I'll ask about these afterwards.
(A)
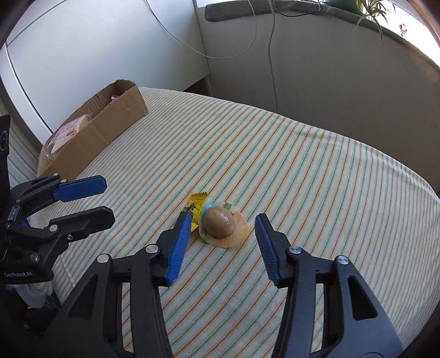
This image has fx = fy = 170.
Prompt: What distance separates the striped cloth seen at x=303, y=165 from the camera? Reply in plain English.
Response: The z-distance from the camera to the striped cloth seen at x=303, y=165 is 169 millimetres.

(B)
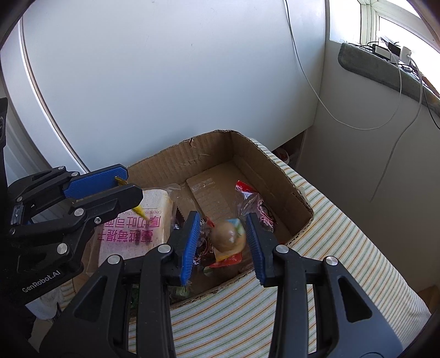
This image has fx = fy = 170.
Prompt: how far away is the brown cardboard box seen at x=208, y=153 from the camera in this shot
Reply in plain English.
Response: From the look of it, the brown cardboard box seen at x=208, y=153 is 246 millimetres from the camera.

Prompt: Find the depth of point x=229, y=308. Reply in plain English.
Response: Along the camera's viewing axis, point x=229, y=308 is 137 millimetres out.

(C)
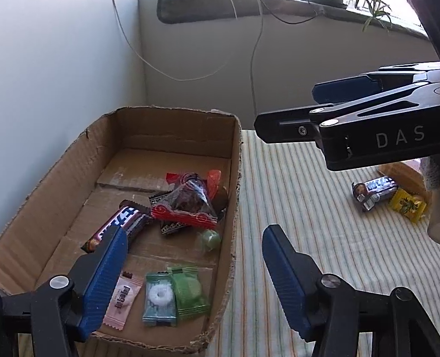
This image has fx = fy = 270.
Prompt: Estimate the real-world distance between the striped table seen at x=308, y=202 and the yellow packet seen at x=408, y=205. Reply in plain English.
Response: The real-world distance between the striped table seen at x=308, y=202 and the yellow packet seen at x=408, y=205 is approximately 137 millimetres.

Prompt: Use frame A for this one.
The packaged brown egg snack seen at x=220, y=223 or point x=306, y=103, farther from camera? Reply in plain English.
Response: Depth comparison of the packaged brown egg snack seen at x=220, y=223 and point x=306, y=103: the farther is point x=306, y=103.

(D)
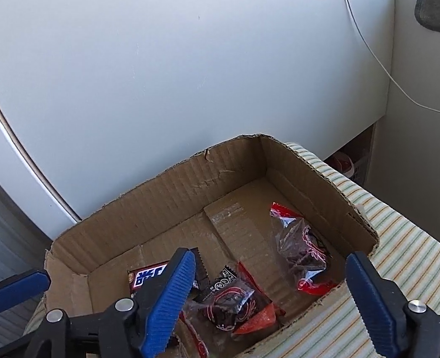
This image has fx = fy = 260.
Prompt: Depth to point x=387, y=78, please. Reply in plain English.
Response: Along the camera's viewing axis, point x=387, y=78 is 444 millimetres out.

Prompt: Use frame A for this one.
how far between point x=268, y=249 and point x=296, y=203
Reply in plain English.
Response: Between point x=268, y=249 and point x=296, y=203, the distance is 80 millimetres.

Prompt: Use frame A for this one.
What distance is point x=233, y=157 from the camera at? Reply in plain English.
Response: The estimated depth of point x=233, y=157 from the camera is 191 millimetres.

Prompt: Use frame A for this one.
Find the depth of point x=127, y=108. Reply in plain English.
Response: From the lens, point x=127, y=108 is about 249 millimetres away.

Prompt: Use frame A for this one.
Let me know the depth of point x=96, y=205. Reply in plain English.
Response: Along the camera's viewing axis, point x=96, y=205 is 182 millimetres out.

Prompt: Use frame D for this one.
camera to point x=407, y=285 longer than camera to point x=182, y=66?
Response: no

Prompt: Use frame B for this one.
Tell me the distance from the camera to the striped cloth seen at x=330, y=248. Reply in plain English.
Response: Relative to the camera, the striped cloth seen at x=330, y=248 sits at a depth of 161 millimetres.

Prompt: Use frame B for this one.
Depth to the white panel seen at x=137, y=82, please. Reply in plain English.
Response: From where the picture was taken, the white panel seen at x=137, y=82 is about 174 millimetres away.

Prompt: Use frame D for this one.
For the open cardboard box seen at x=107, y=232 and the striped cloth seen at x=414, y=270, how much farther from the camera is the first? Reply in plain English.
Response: The offset in depth of the open cardboard box seen at x=107, y=232 relative to the striped cloth seen at x=414, y=270 is 80 millimetres.

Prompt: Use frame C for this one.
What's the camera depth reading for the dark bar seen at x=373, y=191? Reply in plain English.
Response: The camera is separated from the dark bar seen at x=373, y=191 by 281 millimetres.

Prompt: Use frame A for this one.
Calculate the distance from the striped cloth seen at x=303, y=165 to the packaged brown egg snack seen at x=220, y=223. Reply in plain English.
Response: The real-world distance between the striped cloth seen at x=303, y=165 and the packaged brown egg snack seen at x=220, y=223 is approximately 107 millimetres.

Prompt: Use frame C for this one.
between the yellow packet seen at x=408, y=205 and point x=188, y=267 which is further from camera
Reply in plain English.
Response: Looking at the yellow packet seen at x=408, y=205 and point x=188, y=267, the one further back is the yellow packet seen at x=408, y=205.

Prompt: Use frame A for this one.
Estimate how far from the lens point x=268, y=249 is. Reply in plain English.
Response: The camera depth at point x=268, y=249 is 83 millimetres.

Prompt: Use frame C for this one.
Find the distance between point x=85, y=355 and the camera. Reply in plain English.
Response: The camera sees point x=85, y=355 at a depth of 149 millimetres.

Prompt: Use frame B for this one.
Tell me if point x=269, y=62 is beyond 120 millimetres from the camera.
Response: yes

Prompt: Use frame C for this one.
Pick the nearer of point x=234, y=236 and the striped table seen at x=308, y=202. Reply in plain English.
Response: Of point x=234, y=236 and the striped table seen at x=308, y=202, the lower depth value goes to point x=234, y=236.

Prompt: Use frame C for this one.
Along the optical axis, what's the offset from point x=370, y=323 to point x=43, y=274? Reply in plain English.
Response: Behind point x=370, y=323, at a greater camera distance, sits point x=43, y=274, by 124 millimetres.

